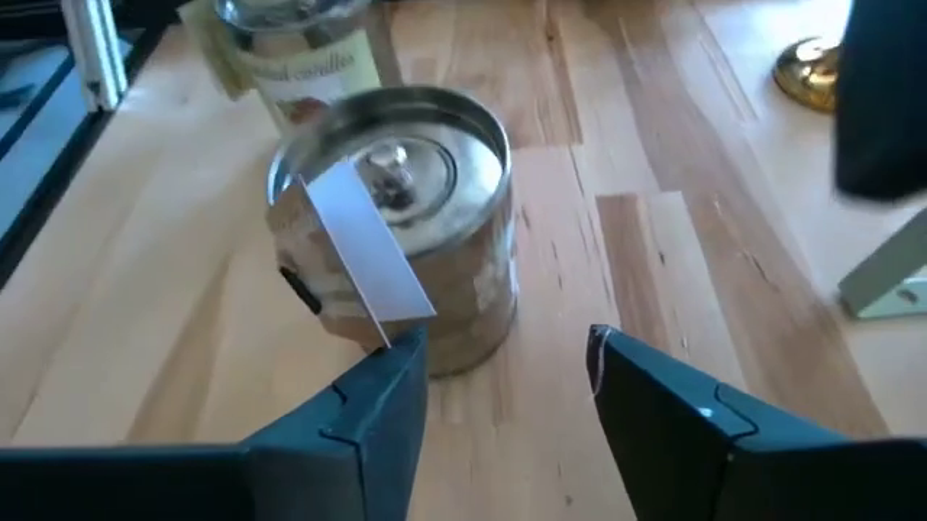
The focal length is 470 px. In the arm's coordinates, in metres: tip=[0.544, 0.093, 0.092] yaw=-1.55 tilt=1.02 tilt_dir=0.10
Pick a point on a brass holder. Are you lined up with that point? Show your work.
Brass holder: pixel (806, 64)
Going straight down, the gripper lands at: (530, 447)
Error right in the image ≈ 0.176 m
Error up in the image ≈ 0.204 m
Image right, in the arm's axes = (cos(yaw), sin(yaw)) = (cos(-1.55), sin(-1.55)) = (0.021, -1.000)
Image up, in the arm's axes = (-sin(yaw), cos(yaw)) = (1.000, 0.021)
Move = error right × image right + error up × image up = 0.176 × (0.021, -1.000) + 0.204 × (1.000, 0.021) = (0.208, -0.172) m
New position = tip + move = (0.544, 0.093) + (0.208, -0.172) = (0.752, -0.079) m
Distance to move = √(0.208² + (-0.172)²) = 0.270 m
Lined up (within 0.02 m)? 0.270 ≥ 0.02, so no
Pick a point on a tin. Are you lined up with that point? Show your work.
Tin: pixel (420, 138)
Going straight down, the gripper lands at: (530, 447)
Error right in the image ≈ -0.027 m
Error up in the image ≈ 0.074 m
Image right, in the arm's axes = (cos(yaw), sin(yaw)) = (cos(-1.55), sin(-1.55)) = (0.021, -1.000)
Image up, in the arm's axes = (-sin(yaw), cos(yaw)) = (1.000, 0.021)
Move = error right × image right + error up × image up = -0.027 × (0.021, -1.000) + 0.074 × (1.000, 0.021) = (0.073, 0.029) m
New position = tip + move = (0.544, 0.093) + (0.073, 0.029) = (0.617, 0.122) m
Distance to move = √(0.073² + 0.029²) = 0.079 m
Lined up (within 0.02 m)? 0.079 ≥ 0.02, so no
